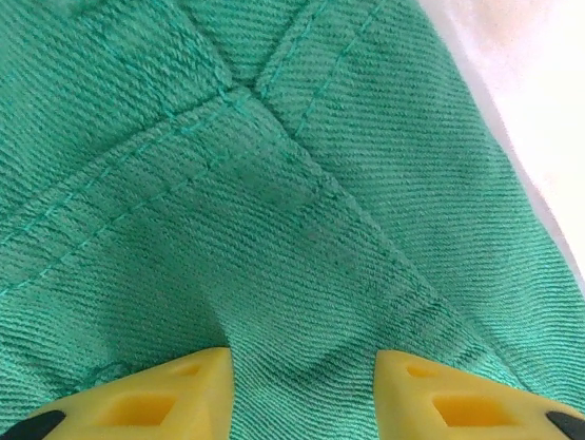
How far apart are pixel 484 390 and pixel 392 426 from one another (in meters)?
0.019

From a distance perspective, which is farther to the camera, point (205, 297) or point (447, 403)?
point (205, 297)

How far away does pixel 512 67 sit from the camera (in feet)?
0.357

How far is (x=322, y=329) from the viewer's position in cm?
9.8

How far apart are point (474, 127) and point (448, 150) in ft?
0.034

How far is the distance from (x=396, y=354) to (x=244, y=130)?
0.057 meters

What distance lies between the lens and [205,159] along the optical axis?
86 mm

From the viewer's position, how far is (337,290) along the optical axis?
0.101 meters

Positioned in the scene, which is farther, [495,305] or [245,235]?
[495,305]

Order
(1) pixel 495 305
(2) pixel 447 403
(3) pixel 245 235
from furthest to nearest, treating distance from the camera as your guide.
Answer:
1. (1) pixel 495 305
2. (3) pixel 245 235
3. (2) pixel 447 403

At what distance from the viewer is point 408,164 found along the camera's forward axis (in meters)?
0.103

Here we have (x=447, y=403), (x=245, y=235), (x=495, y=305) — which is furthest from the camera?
(x=495, y=305)

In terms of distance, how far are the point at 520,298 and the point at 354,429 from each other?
63mm

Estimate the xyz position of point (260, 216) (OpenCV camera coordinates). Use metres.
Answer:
(-0.007, -0.001, 0.093)

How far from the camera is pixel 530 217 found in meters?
0.120

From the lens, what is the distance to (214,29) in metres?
0.084

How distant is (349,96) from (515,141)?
5.4 centimetres

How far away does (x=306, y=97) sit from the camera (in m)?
0.091

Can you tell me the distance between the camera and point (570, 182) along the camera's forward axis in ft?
0.400

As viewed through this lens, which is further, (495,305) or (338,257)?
(495,305)

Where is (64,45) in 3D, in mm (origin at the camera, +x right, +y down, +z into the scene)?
(-43, -33, 78)

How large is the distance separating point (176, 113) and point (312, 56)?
32 mm

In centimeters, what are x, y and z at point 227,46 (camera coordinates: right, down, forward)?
(-1.4, -3.6, 8.6)
